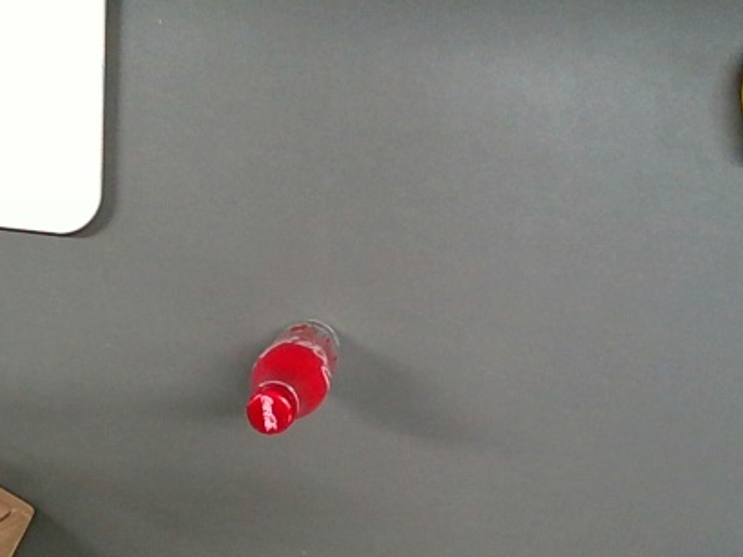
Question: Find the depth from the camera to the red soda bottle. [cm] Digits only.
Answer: 43.2

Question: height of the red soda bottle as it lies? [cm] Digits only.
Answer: 19.3

